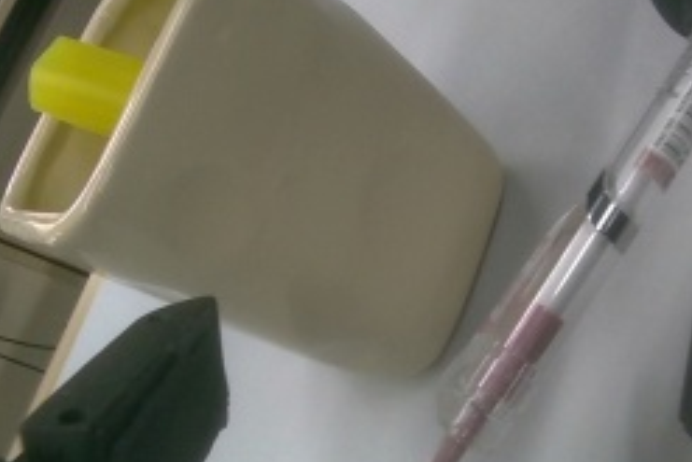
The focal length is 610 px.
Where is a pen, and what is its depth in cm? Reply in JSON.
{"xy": [491, 371], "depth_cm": 11.4}
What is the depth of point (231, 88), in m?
0.119
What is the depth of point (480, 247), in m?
0.180
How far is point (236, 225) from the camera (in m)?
0.126
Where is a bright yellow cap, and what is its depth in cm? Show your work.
Location: (82, 74)
Opposite edges: (70, 125), (93, 47)
Apparent size = √((93 − 70)² + (125 − 47)²) = 81 px
Real size ≈ 2.1 cm
Distance = focal length × real size ÷ apparent size = 610 × 2.1 ÷ 81 = 15.8 cm
